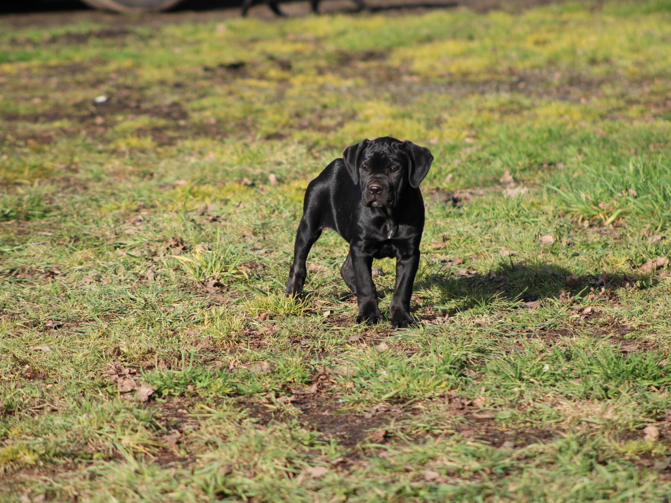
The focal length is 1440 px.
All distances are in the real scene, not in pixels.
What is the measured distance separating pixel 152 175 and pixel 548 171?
441 cm

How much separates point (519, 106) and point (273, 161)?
488 centimetres

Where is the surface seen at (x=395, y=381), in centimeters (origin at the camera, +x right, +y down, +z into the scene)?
(33, 71, 785)

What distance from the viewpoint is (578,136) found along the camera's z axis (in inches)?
657

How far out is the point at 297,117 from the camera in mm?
20016

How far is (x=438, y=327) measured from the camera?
30.2 feet

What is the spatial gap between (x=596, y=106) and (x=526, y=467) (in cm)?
1351

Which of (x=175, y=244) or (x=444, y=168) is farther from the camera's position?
(x=444, y=168)

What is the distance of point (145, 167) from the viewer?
54.3 feet

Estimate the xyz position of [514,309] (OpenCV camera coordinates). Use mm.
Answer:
(1217, 398, 9787)

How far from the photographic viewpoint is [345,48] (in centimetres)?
2666

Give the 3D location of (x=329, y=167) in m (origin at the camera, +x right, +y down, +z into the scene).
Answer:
(-0.05, -0.59, 10.15)

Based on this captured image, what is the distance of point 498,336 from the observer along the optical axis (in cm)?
903

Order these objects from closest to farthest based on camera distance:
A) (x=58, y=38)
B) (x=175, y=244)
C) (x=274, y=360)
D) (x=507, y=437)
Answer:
(x=507, y=437), (x=274, y=360), (x=175, y=244), (x=58, y=38)

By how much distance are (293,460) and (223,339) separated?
2477 mm

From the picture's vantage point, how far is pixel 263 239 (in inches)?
497

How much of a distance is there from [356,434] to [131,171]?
966 cm

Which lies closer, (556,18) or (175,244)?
(175,244)

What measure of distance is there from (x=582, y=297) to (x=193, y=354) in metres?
2.98

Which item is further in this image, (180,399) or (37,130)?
(37,130)

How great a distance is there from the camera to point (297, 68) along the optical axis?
2444 centimetres

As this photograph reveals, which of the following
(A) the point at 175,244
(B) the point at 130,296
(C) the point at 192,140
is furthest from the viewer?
(C) the point at 192,140

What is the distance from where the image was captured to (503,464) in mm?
6405
